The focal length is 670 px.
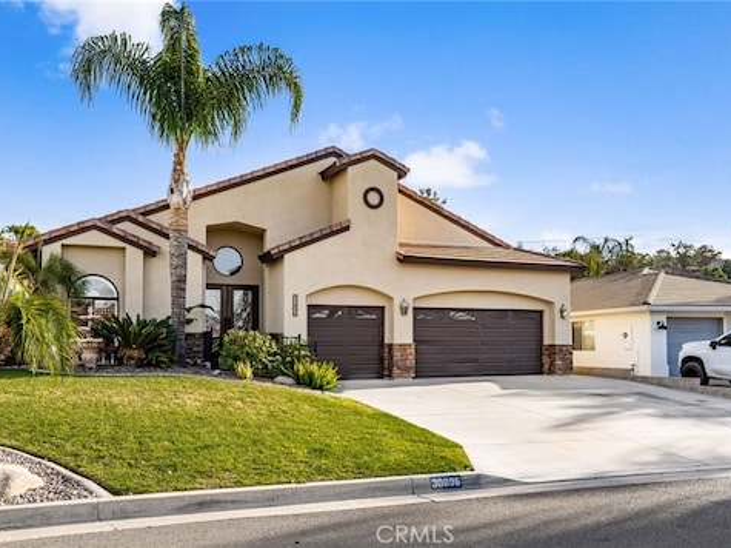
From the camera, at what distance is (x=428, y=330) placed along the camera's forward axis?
798 inches

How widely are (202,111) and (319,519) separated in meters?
12.2

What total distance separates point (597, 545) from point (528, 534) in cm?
61

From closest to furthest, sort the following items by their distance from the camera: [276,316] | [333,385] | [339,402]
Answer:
[339,402] < [333,385] < [276,316]

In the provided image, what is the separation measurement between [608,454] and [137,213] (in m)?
15.4

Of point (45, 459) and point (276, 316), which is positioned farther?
point (276, 316)

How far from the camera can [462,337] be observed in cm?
2061

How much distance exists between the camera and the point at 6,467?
23.0 ft

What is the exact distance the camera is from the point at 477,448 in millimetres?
10011

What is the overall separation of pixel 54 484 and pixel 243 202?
1492 centimetres

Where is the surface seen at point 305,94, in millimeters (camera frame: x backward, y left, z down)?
(-17743, 1590, -4743)

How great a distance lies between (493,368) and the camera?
20.8 meters

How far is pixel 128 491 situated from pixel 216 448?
168 cm

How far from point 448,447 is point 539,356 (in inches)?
503

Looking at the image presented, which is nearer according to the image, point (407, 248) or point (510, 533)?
point (510, 533)

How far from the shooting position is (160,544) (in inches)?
233

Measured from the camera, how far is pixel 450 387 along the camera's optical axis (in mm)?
17504

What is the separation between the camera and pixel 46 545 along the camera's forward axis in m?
5.86

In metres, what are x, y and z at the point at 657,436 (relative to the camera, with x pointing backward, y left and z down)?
(-11.55, -4.99, 2.77)

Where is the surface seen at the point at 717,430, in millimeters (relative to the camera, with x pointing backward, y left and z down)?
(-12396, -6449, 2858)

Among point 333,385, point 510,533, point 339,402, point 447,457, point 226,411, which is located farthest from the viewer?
point 333,385

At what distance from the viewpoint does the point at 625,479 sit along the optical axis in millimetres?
8669

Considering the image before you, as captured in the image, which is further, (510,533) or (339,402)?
(339,402)
